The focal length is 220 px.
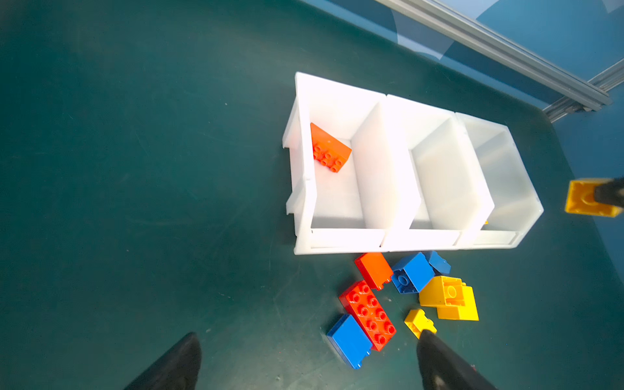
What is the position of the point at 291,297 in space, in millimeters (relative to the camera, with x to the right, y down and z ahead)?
(-18, 88, 236)

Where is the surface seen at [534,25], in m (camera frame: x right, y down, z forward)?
(0.484, -0.371, 0.469)

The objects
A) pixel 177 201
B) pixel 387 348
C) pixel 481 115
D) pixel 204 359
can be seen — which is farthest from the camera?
pixel 481 115

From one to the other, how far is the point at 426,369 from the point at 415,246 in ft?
0.668

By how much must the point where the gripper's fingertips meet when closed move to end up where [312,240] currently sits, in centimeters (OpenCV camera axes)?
(0.6, -2.2, 12.8)

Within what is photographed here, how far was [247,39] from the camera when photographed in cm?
33.4

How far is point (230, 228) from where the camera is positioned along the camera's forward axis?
23.8cm

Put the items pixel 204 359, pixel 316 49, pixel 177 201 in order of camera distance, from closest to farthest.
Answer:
pixel 204 359, pixel 177 201, pixel 316 49

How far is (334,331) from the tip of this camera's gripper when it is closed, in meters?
0.153

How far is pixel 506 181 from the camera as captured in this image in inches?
13.60

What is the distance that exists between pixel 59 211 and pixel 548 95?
1.005 meters

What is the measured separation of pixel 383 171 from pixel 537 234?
390 millimetres

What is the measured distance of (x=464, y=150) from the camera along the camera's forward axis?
0.965ft

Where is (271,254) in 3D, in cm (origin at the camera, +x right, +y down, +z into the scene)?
(-4.1, 4.6, 24.3)

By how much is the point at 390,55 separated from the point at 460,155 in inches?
10.95

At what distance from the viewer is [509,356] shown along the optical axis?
0.306m

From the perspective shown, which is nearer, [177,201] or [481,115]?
[177,201]

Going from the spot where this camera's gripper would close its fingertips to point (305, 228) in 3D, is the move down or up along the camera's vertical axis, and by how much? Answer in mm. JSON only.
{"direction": "up", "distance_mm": 34}

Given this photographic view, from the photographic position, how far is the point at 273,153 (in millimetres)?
285

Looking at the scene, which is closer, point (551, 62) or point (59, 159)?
point (59, 159)

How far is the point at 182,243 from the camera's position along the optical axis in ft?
0.717

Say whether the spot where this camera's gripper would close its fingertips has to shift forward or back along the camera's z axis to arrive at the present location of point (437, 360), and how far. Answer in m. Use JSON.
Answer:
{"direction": "back", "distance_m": 0.019}

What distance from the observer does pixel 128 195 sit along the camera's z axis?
0.216 metres

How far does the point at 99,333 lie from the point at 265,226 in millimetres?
161

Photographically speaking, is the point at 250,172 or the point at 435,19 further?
the point at 435,19

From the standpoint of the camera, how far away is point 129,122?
0.239m

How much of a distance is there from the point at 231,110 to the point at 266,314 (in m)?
0.236
